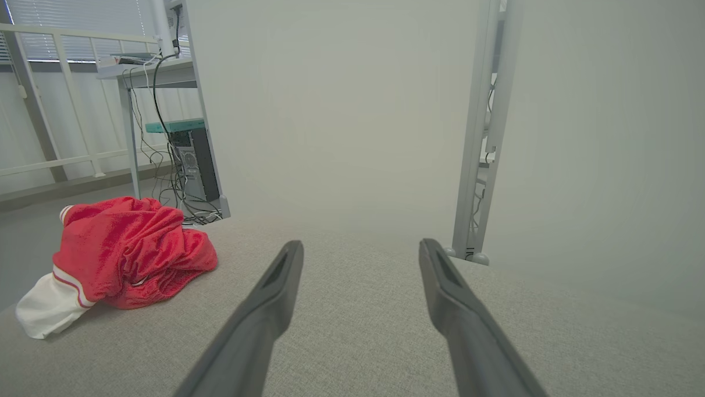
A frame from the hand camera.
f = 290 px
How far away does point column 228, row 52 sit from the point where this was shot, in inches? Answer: 37.4 inches.
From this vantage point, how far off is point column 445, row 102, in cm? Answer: 64.0 centimetres.
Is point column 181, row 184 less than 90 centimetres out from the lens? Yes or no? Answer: No.
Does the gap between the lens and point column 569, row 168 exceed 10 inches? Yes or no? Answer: Yes.
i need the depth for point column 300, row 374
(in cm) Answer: 23.3 centimetres.
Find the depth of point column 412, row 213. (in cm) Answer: 75.0 centimetres.
